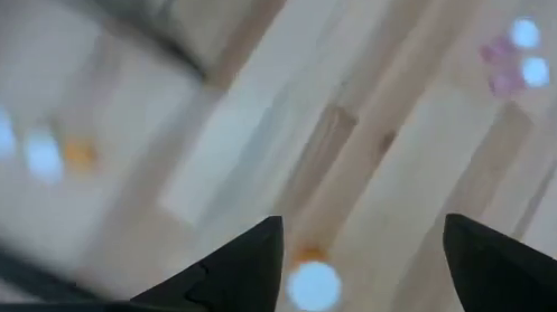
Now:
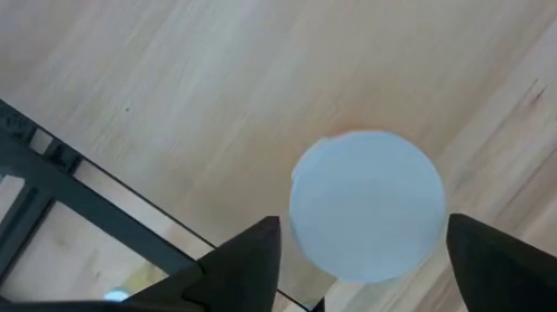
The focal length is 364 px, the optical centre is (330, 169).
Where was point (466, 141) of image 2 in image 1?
[322, 2]
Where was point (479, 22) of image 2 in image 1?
out of view
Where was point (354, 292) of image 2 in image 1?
[242, 143]
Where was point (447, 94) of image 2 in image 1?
out of view
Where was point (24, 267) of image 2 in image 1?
out of view
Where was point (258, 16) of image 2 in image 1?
out of view
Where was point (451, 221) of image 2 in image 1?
on the gripper
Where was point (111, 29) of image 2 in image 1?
out of view
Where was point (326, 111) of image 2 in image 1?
out of view
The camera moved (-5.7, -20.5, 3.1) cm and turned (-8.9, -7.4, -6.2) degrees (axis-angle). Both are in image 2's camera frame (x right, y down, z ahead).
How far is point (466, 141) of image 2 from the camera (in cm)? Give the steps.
Same point in image 1: (322, 2)
Lens distortion: small
Corrected for the turn = (322, 2) rotated by (8.9, 7.4, 6.2) degrees = (394, -71)
Shift in y = -71 - 141 = -212 px
Pixels from centre = -71 - 169 = -240 px
Depth = (focal length · move down - pixels from centre · move ahead) / shift = (364 · (-20.5) - (-240) · 3.1) / (-212) = (-7462 - (-744)) / (-212) = -6718 / (-212) = 31.7 cm
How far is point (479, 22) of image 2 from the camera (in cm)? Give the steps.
Same point in image 1: out of view, so can't triangulate
Depth ≈ 15.7 cm
